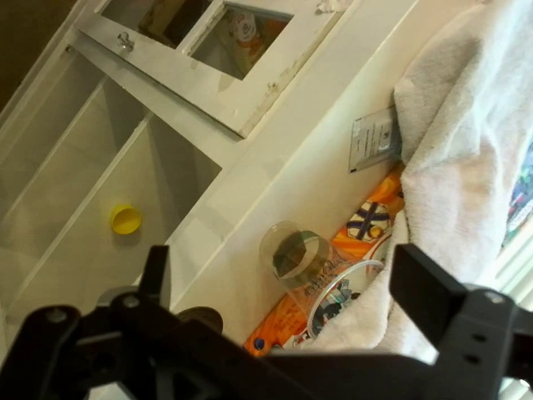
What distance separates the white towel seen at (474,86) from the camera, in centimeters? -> 39.6cm
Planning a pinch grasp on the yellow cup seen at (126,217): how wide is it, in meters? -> 0.060m
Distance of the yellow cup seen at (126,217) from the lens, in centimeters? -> 79.0cm
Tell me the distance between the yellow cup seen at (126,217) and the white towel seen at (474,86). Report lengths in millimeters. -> 584mm
